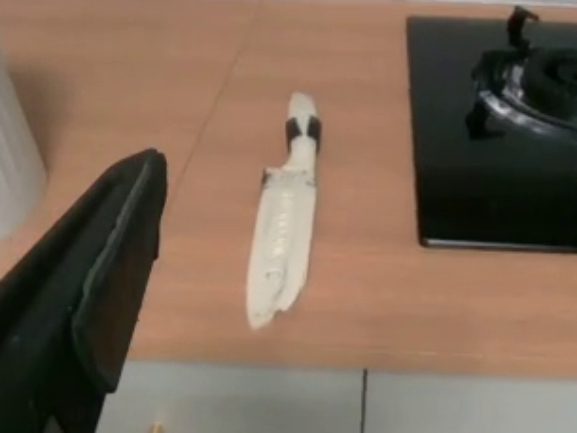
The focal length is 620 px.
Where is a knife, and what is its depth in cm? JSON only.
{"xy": [279, 259], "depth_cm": 40.2}
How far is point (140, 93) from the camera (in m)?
0.590
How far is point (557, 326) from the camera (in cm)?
38.9
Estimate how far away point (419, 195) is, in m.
0.474
